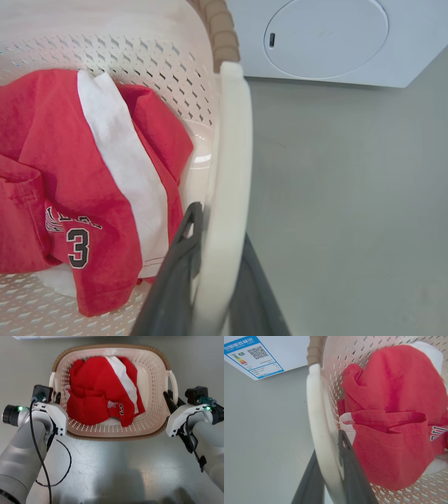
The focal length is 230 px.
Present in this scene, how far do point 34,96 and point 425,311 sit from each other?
1.133 ft

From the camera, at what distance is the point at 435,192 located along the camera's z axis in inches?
7.08

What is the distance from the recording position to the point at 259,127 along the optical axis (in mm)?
213

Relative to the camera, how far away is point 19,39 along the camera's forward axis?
147 millimetres

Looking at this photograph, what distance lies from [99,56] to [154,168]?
0.305ft

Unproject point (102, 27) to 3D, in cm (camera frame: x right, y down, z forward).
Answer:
(-7.4, -8.7, 13.1)

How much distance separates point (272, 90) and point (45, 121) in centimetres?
19.5

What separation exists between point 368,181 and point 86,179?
223 mm

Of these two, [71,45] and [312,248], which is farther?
[312,248]

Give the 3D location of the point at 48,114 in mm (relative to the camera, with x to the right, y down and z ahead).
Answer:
(-135, -42, 163)

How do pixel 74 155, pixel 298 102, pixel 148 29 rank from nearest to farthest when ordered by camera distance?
pixel 148 29 < pixel 74 155 < pixel 298 102

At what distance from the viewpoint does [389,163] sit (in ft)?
0.618

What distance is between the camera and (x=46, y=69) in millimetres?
172

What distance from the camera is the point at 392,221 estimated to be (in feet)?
0.596

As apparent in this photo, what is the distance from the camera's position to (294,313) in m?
0.183

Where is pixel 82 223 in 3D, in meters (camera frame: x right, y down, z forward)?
(-0.109, 0.043, 0.166)

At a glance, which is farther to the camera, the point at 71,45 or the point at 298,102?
the point at 298,102

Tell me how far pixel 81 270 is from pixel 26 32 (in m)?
0.175

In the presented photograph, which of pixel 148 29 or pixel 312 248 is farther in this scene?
pixel 312 248

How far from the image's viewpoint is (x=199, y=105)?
175mm

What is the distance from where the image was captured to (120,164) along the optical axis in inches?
6.69

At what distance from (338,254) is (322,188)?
2.13 inches

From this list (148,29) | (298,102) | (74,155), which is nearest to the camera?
(148,29)
